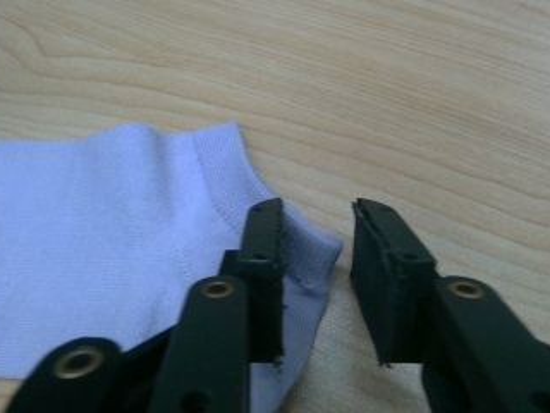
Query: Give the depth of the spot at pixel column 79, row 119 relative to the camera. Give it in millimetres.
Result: 150 millimetres
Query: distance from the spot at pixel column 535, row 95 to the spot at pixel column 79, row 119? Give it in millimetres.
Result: 175 millimetres
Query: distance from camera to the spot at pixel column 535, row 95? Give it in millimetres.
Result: 135 millimetres
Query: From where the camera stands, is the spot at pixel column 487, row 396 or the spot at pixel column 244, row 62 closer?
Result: the spot at pixel column 487, row 396
